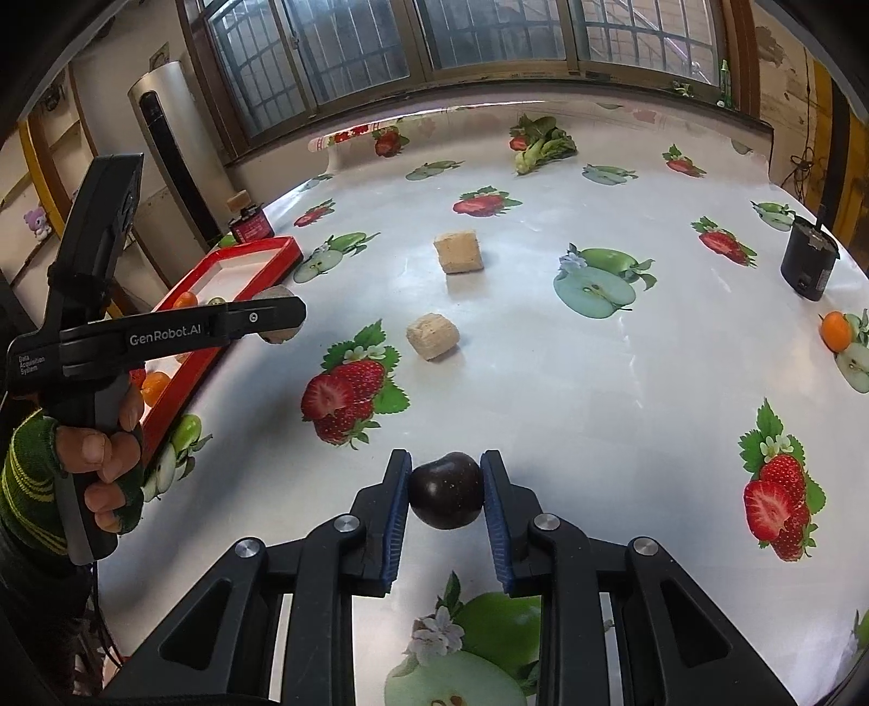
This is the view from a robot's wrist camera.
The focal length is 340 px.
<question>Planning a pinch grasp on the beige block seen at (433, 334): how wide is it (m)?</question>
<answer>0.026 m</answer>
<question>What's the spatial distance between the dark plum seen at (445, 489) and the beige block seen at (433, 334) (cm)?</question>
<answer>10.5 cm</answer>
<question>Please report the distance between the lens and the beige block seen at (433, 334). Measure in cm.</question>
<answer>18.9 cm</answer>
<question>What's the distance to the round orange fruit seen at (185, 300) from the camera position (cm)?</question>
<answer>31.2 cm</answer>
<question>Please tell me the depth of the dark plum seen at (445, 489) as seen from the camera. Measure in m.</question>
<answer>0.103 m</answer>
